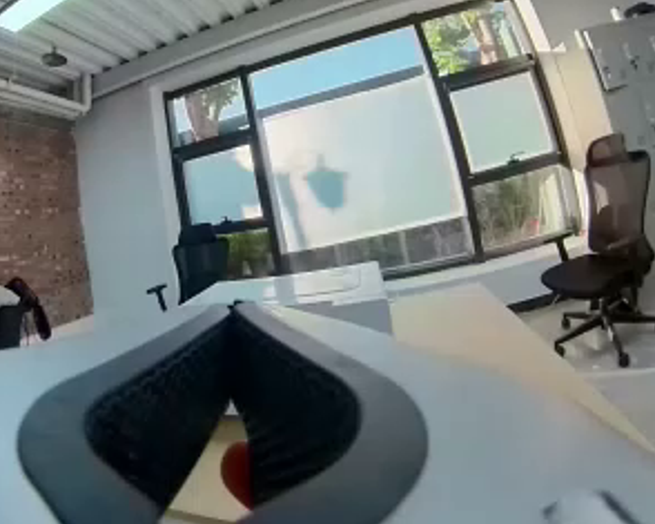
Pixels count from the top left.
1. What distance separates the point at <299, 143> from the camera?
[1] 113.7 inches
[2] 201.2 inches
[1]
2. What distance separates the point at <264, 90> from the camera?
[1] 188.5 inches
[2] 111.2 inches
[2]
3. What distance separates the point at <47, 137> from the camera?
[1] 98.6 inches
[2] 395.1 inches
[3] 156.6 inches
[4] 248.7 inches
[1]
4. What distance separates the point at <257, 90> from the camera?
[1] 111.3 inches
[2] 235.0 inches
[1]
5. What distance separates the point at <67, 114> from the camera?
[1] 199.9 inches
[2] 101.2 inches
[2]
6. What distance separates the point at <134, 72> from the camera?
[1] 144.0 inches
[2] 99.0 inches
[2]
